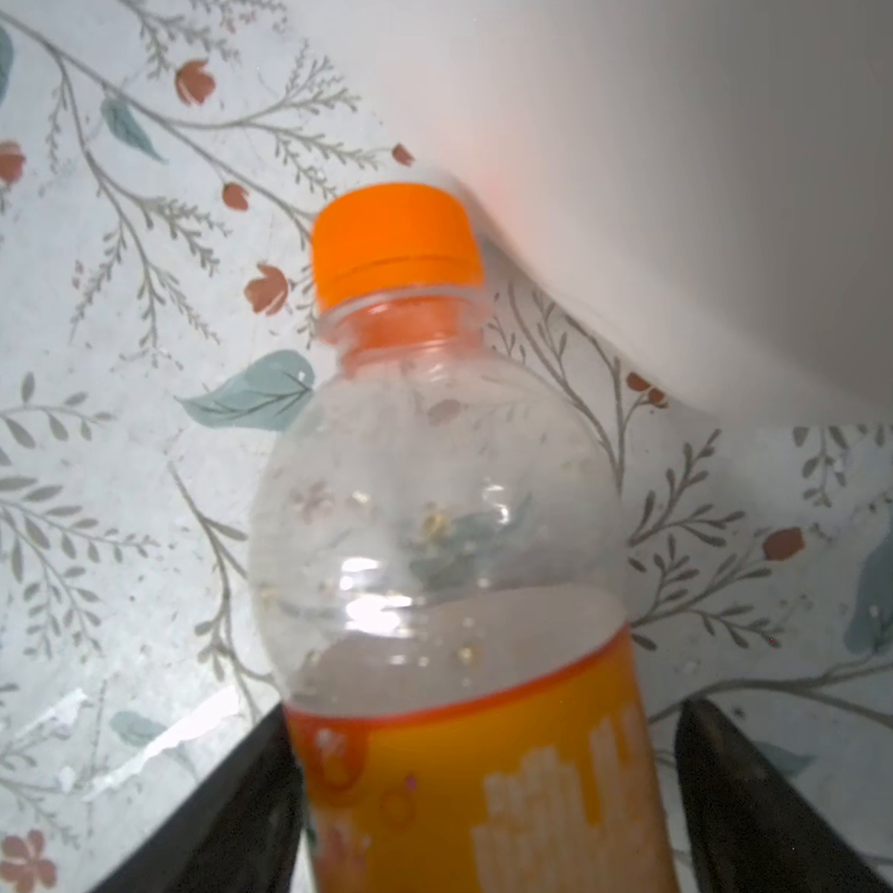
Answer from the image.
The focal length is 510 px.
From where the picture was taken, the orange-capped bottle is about 60 mm away.
